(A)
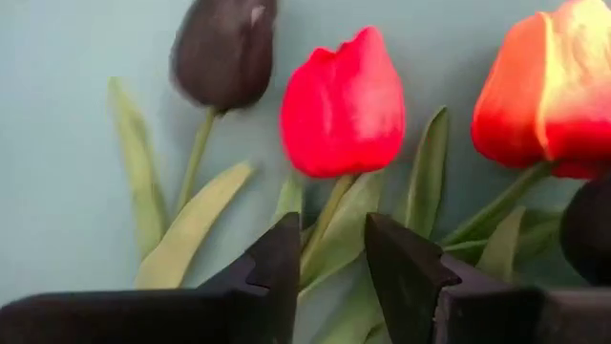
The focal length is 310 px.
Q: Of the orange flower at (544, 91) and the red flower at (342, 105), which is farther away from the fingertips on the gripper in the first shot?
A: The orange flower
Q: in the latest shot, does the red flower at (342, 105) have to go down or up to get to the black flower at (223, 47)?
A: Up
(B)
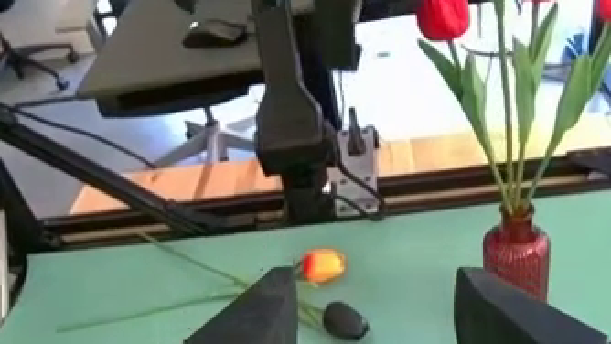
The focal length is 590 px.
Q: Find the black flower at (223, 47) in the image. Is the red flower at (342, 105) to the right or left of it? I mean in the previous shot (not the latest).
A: Right
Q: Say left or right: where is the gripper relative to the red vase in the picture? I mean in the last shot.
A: Left
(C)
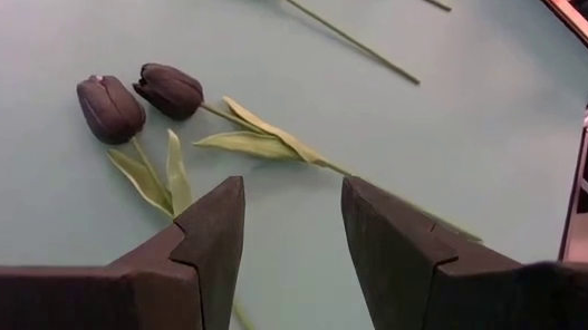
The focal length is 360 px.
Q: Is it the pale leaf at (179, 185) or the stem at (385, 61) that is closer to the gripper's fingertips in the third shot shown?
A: The pale leaf
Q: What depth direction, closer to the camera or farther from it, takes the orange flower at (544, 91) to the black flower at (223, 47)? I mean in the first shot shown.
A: Farther
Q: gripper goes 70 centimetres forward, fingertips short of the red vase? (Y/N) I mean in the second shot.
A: N
